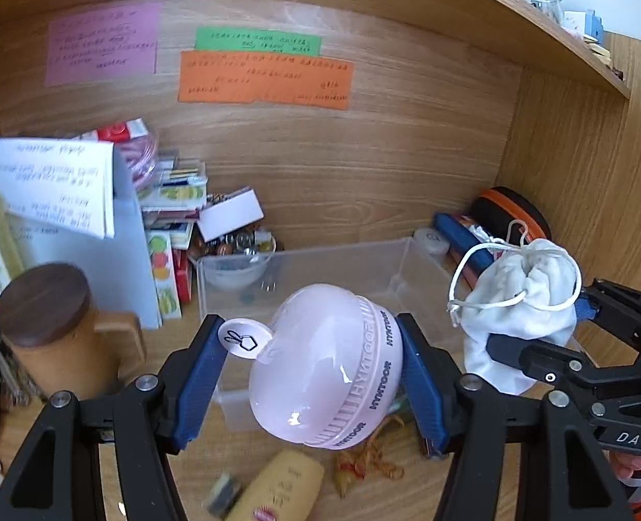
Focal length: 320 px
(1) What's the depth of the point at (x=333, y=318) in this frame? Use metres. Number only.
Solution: 0.095
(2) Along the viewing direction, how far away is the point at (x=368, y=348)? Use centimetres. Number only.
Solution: 9.2
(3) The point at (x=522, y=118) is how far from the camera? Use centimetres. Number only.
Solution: 42.0
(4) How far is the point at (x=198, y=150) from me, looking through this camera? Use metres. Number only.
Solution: 0.343
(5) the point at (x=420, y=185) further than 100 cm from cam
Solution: No.
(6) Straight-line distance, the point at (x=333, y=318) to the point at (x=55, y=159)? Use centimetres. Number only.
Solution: 21.8
